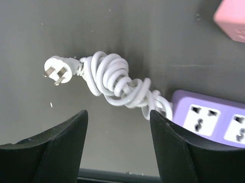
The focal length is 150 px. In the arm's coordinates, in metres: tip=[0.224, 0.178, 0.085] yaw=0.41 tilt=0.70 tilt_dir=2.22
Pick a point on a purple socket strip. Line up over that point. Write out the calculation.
Purple socket strip: at (207, 122)
Where the gripper would land: (123, 105)
Offset right in the picture ≈ 0.098 m
Offset up in the picture ≈ -0.018 m
Picture right, in the arm's axes = (cos(yaw), sin(yaw)) = (cos(0.41), sin(0.41)) = (0.917, 0.399)
Picture up, in the arm's axes = (-sin(yaw), cos(yaw)) = (-0.399, 0.917)
Move = offset right × picture right + offset up × picture up = 0.098 × (0.917, 0.399) + (-0.018) × (-0.399, 0.917) = (0.097, 0.023) m
Target = tip + move = (0.224, 0.178) + (0.097, 0.023) = (0.321, 0.201) m
Distance to move = √(0.097² + 0.023²) = 0.100 m
Lined up before moving (within 0.02 m)? 0.100 ≥ 0.02, so no
